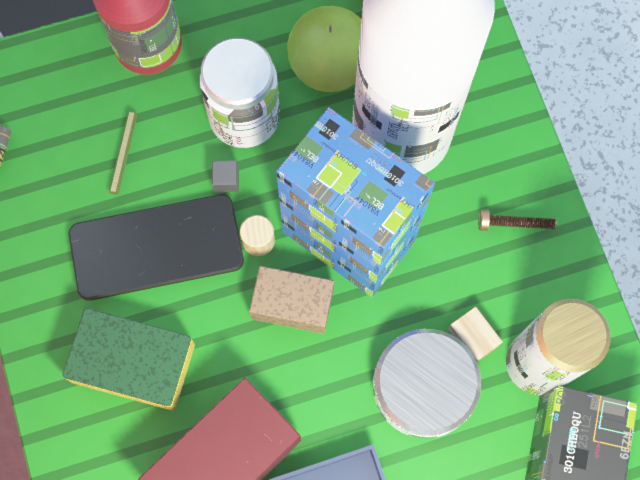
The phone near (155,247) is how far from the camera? 90.5 centimeters, roughly.
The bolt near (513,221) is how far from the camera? 90.7 centimeters, roughly.
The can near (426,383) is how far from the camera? 84.9 centimeters, roughly.
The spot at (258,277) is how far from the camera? 87.4 centimeters, roughly.
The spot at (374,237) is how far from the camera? 74.9 centimeters, roughly.
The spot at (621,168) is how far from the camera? 177.4 centimeters, roughly.
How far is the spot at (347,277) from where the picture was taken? Close to 89.8 centimeters.
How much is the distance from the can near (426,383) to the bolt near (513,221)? They're about 16.2 centimeters apart.
